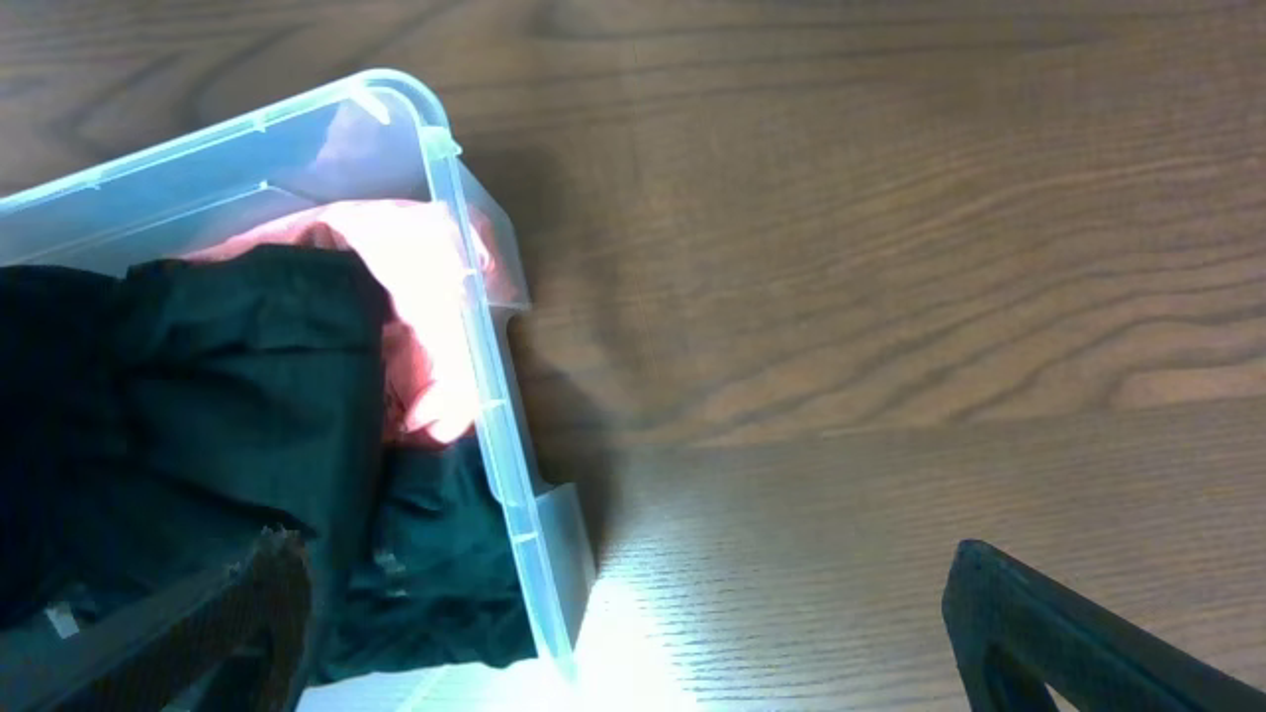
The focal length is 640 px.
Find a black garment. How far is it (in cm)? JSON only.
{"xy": [432, 610], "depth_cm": 30.9}
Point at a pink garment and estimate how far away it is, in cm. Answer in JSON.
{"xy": [402, 234], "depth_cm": 29.9}
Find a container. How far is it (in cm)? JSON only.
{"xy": [349, 141], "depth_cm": 27.9}
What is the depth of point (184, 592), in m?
0.07
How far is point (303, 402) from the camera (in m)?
0.28
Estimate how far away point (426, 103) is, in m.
0.25
